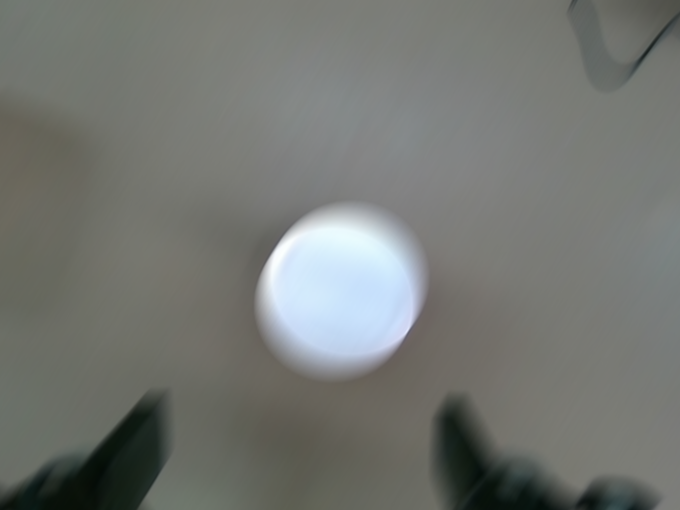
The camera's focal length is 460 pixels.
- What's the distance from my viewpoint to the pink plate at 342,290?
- 0.558 m
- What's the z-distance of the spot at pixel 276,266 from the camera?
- 0.548 m
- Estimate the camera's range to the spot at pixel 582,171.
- 0.535 m
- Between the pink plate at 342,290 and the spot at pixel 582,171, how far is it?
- 0.313 m
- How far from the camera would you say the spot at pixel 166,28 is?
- 0.516 m
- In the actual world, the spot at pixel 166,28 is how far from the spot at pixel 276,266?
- 0.300 m
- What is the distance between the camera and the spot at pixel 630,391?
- 0.576 m
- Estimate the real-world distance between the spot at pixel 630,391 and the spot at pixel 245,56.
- 0.616 m
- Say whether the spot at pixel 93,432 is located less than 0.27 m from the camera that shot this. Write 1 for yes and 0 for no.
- 0
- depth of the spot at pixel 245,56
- 0.520 m
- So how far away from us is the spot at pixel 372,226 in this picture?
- 0.538 m
